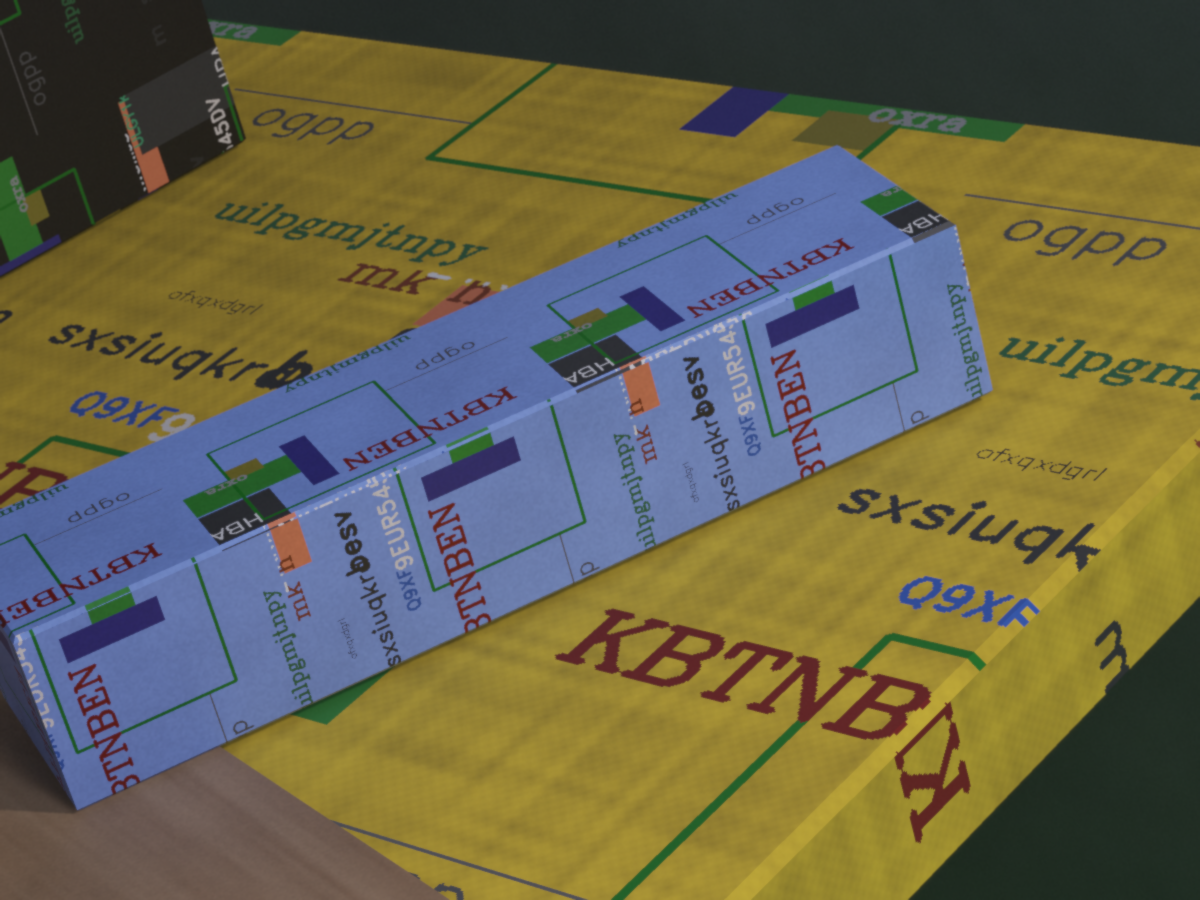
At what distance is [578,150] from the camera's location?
81.7 centimetres

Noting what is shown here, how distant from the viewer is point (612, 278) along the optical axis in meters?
0.683

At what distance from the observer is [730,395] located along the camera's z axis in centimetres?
66.5

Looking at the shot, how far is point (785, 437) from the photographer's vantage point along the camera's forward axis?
2.208 ft

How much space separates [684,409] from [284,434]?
0.223 ft

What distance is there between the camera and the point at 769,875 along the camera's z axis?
0.588 m

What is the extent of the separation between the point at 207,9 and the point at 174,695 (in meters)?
0.480

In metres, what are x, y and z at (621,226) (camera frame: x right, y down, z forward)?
(0.004, -0.045, 0.782)

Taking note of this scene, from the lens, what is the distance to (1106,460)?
662mm

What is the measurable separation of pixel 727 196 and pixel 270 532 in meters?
0.114

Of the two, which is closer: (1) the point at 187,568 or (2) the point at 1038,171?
(1) the point at 187,568

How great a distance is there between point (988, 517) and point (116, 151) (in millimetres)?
259

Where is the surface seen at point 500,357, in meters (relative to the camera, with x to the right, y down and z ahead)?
(-0.017, -0.016, 0.668)

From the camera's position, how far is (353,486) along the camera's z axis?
0.642m

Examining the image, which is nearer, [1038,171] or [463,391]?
[463,391]

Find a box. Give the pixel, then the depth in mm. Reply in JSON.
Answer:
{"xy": [475, 467], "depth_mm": 650}

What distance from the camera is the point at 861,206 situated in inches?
26.90

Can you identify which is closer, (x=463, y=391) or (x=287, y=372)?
(x=463, y=391)
